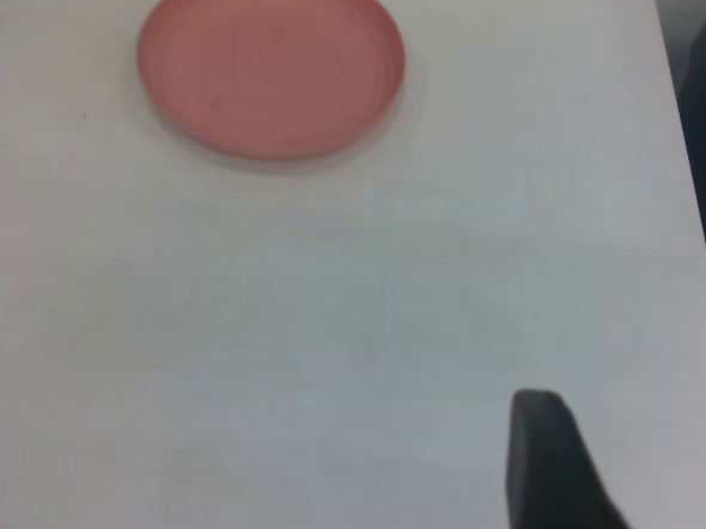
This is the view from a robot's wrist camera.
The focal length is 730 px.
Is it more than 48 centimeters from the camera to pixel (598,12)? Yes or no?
Yes.
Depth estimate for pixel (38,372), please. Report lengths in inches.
17.3 inches.
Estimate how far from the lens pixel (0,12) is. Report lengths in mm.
584 millimeters.
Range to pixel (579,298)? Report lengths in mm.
495 millimeters.
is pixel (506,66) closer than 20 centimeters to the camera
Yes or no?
No.
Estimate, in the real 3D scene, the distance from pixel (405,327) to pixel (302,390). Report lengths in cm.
7.9 centimeters.
